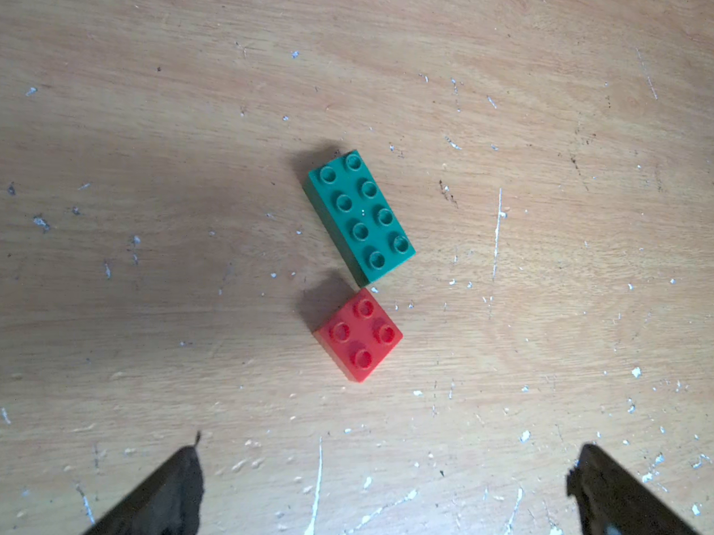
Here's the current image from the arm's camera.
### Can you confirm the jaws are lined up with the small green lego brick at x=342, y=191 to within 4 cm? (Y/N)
Y.

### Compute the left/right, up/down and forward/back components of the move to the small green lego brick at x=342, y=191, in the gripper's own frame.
1.8 cm to the left / 2.0 cm up / 13.4 cm forward.

